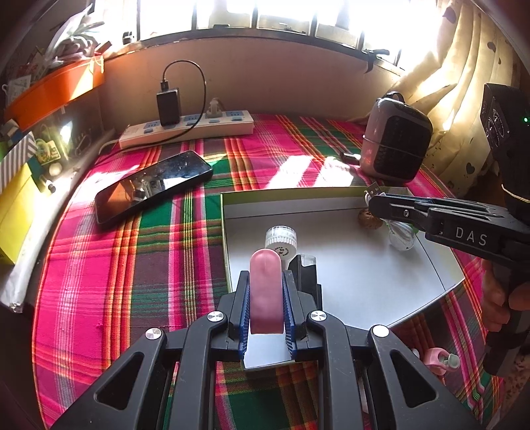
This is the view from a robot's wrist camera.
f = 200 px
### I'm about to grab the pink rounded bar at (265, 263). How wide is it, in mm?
17

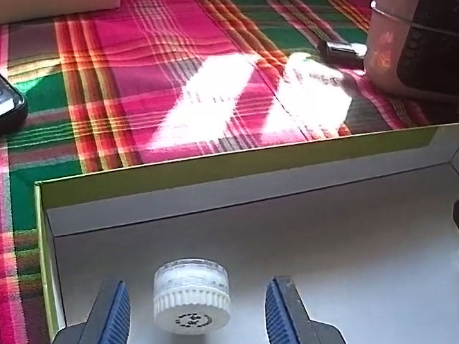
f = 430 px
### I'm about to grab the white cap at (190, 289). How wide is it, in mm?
26

